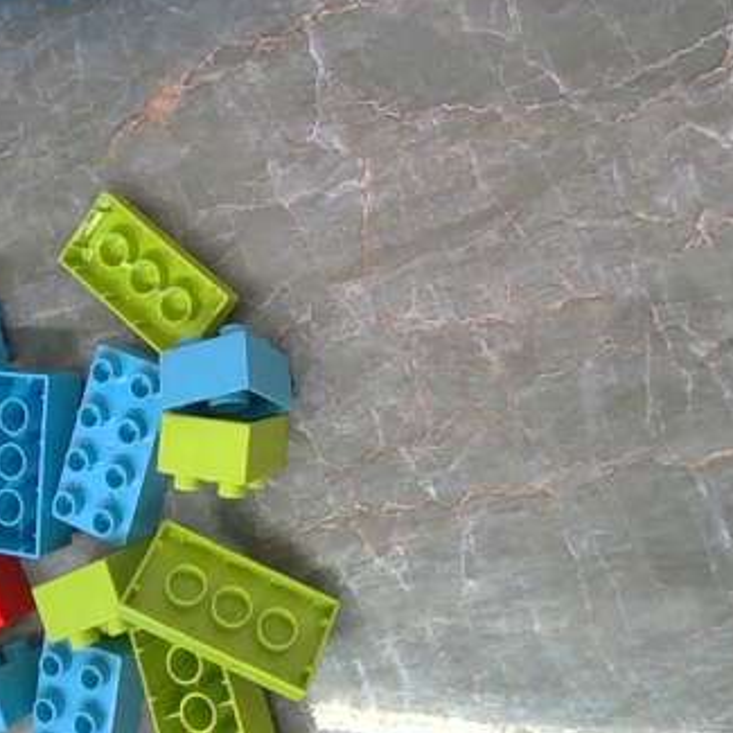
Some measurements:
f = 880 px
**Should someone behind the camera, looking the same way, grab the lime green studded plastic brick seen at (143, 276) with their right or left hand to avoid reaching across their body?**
Left

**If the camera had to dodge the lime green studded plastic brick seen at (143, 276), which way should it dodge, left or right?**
Right

